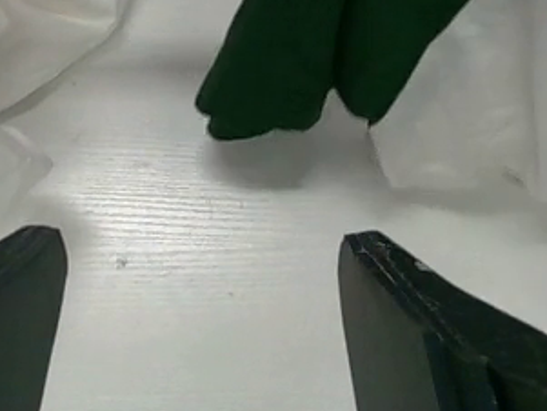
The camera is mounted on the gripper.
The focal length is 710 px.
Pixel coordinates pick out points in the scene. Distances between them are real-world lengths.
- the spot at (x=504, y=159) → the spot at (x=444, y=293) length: 37.0 centimetres.
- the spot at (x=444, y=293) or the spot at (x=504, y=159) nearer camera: The spot at (x=444, y=293).
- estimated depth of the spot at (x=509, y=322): 9.6 centimetres.
